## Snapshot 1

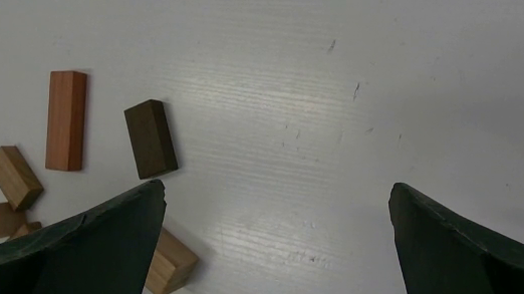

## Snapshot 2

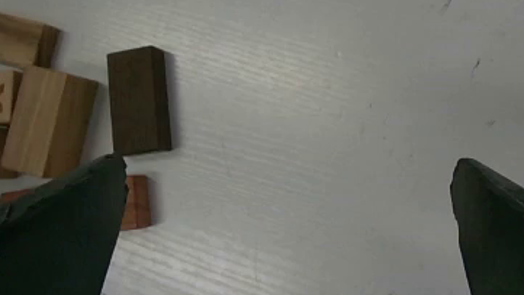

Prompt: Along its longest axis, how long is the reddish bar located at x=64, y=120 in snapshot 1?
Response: 8.9 cm

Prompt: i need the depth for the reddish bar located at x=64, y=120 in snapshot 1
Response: 34.8 cm

